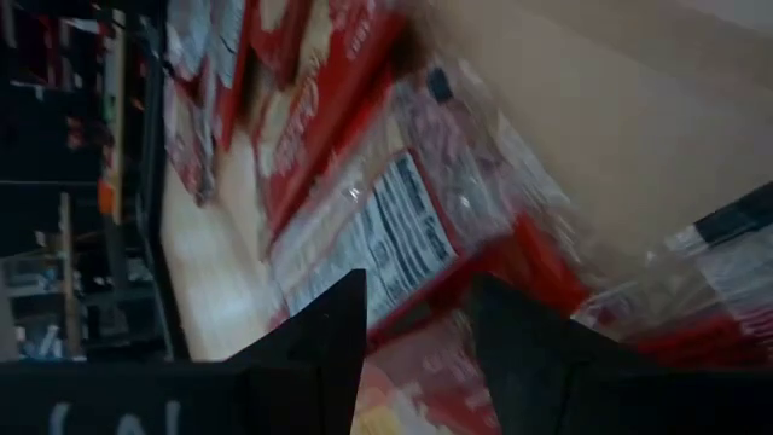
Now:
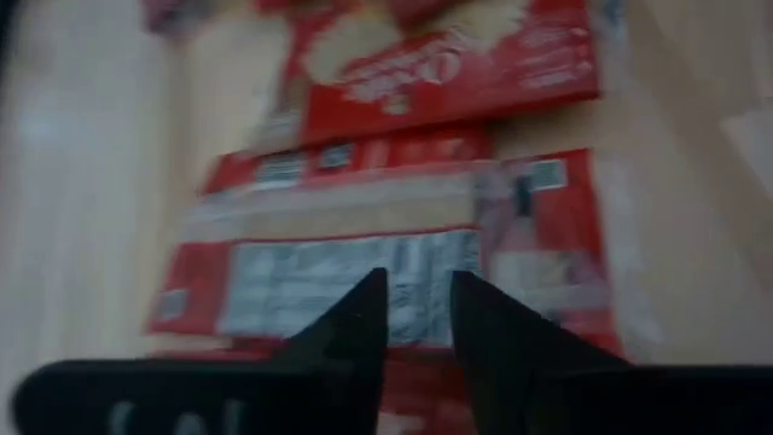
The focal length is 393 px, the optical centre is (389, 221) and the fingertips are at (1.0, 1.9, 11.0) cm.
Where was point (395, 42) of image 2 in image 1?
[291, 104]
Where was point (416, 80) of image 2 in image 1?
[305, 124]
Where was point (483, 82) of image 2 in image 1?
[334, 84]
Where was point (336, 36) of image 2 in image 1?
[267, 131]
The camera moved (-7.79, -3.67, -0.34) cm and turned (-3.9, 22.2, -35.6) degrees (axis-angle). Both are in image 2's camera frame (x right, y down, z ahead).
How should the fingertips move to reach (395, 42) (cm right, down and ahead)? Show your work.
Match in image 1: (291, 104)
Lens distortion: small
Without the rotation = (291, 104) rotated by (3.9, -22.2, 35.6) degrees = (229, -37)
Parallax in x = 229 − 395 = -166 px
Pixels from centre = 229 − 389 = -160 px
Depth = (focal length × move right − pixels from centre × move ahead) / parallax = (393 × (-7.79) − (-160) × (-0.34)) / (-166) = (-3061.47 − 54.4) / (-166) = -3115.87 / (-166) = 18.8 cm
Right of the camera = (x − centre x) × depth / focal length = (395 − 389) × 18.8 / 393 = 0.3 cm
Down from the camera = (y − centre y) × depth / focal length = (42 − 221) × 18.8 / 393 = -8.6 cm
From the fingertips = (right, down, depth) − fingertips = (0.3, -8.6, 18.8) − (1.0, 1.9, 11.0) = (-0.7, -10.5, 7.8) cm
Between the fingers? no
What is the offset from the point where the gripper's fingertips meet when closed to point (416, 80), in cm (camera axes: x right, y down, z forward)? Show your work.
Match in image 1: (305, 124)
Lens distortion: small
Without the rotation = (305, 124) rotated by (3.9, -22.2, 35.6) degrees = (229, -6)
Parallax in x = 229 − 416 = -187 px
Pixels from centre = 229 − 389 = -160 px
Depth = (focal length × move right − pixels from centre × move ahead) / parallax = (393 × (-7.79) − (-160) × (-0.34)) / (-187) = (-3061.47 − 54.4) / (-187) = -3115.87 / (-187) = 16.7 cm
Right of the camera = (x − centre x) × depth / focal length = (416 − 389) × 16.7 / 393 = 1.1 cm
Down from the camera = (y − centre y) × depth / focal length = (80 − 221) × 16.7 / 393 = -6.0 cm
From the fingertips = (right, down, depth) − fingertips = (1.1, -6.0, 16.7) − (1.0, 1.9, 11.0) = (0.1, -7.9, 5.7) cm
Between the fingers? no
